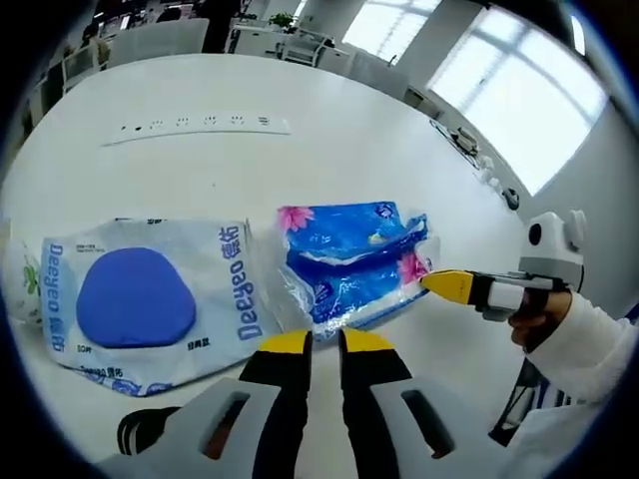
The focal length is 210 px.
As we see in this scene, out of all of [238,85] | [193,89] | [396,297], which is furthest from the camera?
[238,85]

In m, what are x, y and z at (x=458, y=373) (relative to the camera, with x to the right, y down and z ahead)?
(0.160, 0.163, 0.177)

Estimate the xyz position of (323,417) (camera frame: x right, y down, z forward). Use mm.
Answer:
(-1, 133, 114)

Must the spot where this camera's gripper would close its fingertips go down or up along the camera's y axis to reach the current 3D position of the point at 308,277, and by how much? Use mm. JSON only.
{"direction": "up", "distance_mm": 23}

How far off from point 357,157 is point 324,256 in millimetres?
228

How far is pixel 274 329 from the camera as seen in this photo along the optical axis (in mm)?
125

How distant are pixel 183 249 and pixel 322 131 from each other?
0.956 feet

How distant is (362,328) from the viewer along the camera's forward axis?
0.552 ft

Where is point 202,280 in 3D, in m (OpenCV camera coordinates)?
(-0.085, 0.030, 0.126)

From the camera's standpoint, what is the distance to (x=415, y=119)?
0.79m

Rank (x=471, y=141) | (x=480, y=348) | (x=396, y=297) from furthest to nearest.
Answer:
(x=471, y=141), (x=480, y=348), (x=396, y=297)

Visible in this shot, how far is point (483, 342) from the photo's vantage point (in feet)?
0.72

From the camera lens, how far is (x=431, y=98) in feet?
5.96

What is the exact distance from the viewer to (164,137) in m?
0.19

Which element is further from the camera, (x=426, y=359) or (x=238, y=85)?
(x=238, y=85)

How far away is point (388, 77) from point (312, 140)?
1.27 m

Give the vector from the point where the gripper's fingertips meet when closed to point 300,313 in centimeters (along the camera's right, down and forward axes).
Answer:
(-1.6, 0.3, 1.7)

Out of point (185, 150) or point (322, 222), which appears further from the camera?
point (185, 150)

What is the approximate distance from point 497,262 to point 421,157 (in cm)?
32.8

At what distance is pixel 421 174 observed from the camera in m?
0.41

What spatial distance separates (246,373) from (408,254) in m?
0.16

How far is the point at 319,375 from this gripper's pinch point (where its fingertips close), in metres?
0.05

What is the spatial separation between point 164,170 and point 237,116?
15.2cm

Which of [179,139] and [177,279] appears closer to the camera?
[177,279]

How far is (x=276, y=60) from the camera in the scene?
556 mm

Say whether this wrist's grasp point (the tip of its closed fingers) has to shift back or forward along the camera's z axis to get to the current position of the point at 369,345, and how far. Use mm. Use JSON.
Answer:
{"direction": "back", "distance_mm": 36}

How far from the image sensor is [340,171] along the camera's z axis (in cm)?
27.9
